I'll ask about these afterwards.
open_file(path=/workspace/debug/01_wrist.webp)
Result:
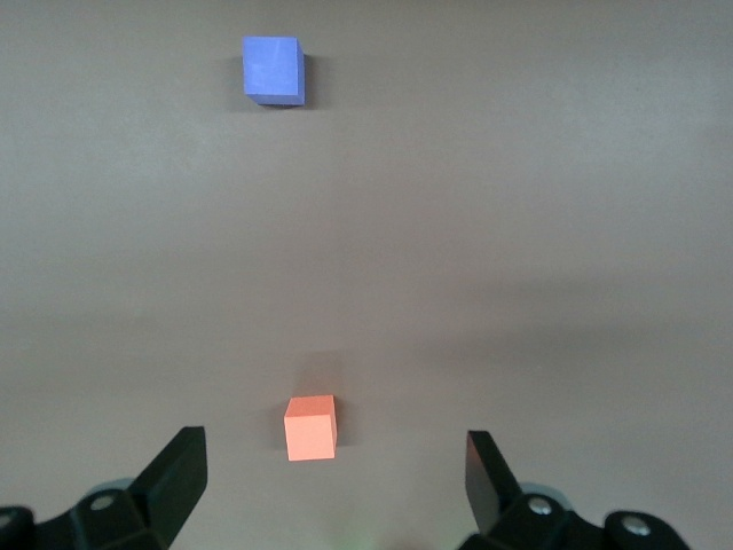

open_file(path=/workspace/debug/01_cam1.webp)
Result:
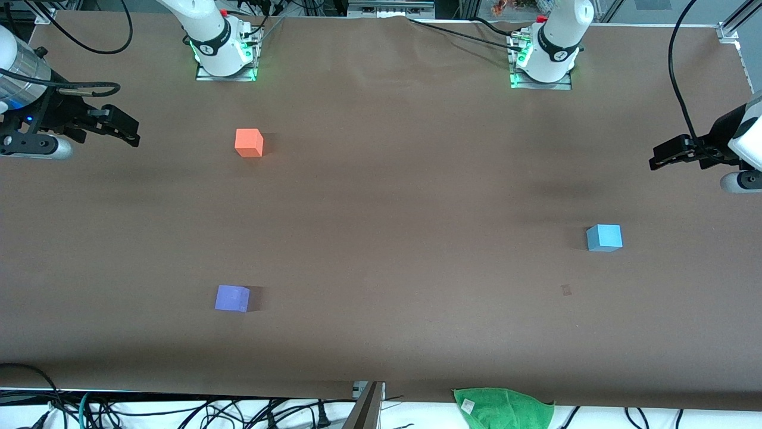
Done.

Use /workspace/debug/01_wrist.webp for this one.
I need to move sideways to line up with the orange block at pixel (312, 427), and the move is 0.060 metres to the left.
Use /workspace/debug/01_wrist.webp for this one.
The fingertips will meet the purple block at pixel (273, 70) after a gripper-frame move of 0.092 metres to the left, 0.248 metres up and 0.353 metres forward.
